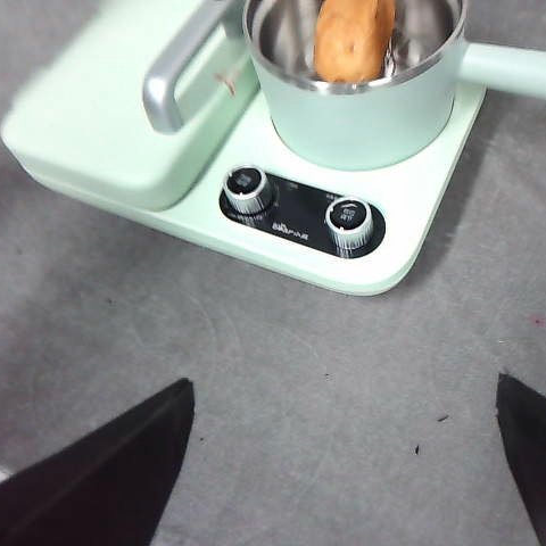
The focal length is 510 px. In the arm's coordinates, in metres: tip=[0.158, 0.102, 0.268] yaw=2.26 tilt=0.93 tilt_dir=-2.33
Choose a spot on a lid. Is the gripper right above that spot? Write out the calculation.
Lid: pixel (76, 127)
Where the gripper would land: (407, 518)
Gap right in the image ≈ -0.237 m
Gap up in the image ≈ 0.271 m
Image right, in the arm's axes = (cos(yaw), sin(yaw)) = (cos(2.26), sin(2.26)) = (-0.636, 0.772)
Image up, in the arm's axes = (-sin(yaw), cos(yaw)) = (-0.772, -0.636)
Move = gap right * image right + gap up * image up = -0.237 * (-0.636, 0.772) + 0.271 * (-0.772, -0.636) = (-0.058, -0.355) m
Goal = tip + move = (0.158, 0.102) + (-0.058, -0.355) = (0.100, -0.253) m
Length of the move = sqrt((-0.058)^2 + (-0.355)^2) = 0.360 m
Lined up (within 0.02 m)? 0.360 >= 0.02, so no
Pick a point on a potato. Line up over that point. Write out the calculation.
Potato: pixel (354, 29)
Where the gripper would land: (407, 518)
Gap right in the image ≈ -0.011 m
Gap up in the image ≈ 0.295 m
Image right, in the arm's axes = (cos(yaw), sin(yaw)) = (cos(2.26), sin(2.26)) = (-0.636, 0.772)
Image up, in the arm's axes = (-sin(yaw), cos(yaw)) = (-0.772, -0.636)
Move = gap right * image right + gap up * image up = -0.011 * (-0.636, 0.772) + 0.295 * (-0.772, -0.636) = (-0.221, -0.196) m
Goal = tip + move = (0.158, 0.102) + (-0.221, -0.196) = (-0.063, -0.094) m
Length of the move = sqrt((-0.221)^2 + (-0.196)^2) = 0.295 m
Already lined up (within 0.02 m)? 0.295 >= 0.02, so no
